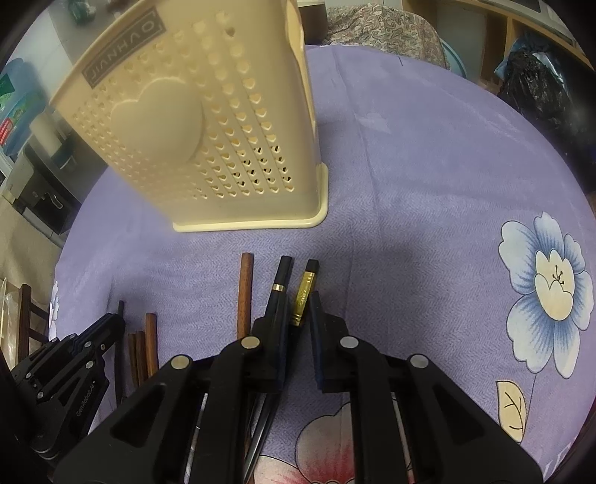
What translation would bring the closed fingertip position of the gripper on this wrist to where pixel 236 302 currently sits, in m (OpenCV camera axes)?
(-0.040, 0.002, 0.007)

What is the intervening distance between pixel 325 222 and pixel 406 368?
0.105 metres

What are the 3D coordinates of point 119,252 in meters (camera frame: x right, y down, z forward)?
(-0.185, 0.013, 0.183)

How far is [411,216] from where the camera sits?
0.457 ft

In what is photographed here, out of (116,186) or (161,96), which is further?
(116,186)

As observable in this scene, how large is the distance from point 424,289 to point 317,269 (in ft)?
0.213

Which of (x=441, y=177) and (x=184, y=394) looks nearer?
(x=184, y=394)

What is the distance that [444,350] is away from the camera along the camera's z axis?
3.78 inches

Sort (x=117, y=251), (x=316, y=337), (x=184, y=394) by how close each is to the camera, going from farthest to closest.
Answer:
(x=117, y=251) → (x=316, y=337) → (x=184, y=394)

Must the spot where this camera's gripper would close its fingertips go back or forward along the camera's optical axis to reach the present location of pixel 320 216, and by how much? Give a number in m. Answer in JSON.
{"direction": "forward", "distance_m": 0.021}

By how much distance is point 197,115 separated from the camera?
0.079 metres

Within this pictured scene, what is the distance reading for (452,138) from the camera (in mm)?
165

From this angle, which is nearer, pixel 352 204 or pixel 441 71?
pixel 352 204

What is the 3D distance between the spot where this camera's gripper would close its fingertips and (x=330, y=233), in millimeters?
48

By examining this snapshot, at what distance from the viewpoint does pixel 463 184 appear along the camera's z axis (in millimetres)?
141

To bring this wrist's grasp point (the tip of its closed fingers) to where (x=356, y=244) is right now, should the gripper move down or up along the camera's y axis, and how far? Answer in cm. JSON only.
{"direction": "up", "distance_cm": 3.4}

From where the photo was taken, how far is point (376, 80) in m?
0.237

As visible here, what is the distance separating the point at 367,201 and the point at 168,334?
168 millimetres

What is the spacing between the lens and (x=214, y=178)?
11.8 centimetres

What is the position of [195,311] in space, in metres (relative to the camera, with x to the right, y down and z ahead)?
(-0.070, 0.048, 0.138)

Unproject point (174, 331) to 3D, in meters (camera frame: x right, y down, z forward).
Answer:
(-0.087, 0.064, 0.134)

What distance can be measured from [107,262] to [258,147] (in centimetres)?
21.6

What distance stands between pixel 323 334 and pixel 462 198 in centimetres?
14.1

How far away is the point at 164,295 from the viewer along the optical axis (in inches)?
5.87

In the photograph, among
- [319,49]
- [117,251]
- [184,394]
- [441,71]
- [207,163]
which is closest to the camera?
[184,394]

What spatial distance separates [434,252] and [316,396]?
10.8 centimetres

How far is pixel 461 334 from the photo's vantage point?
97mm
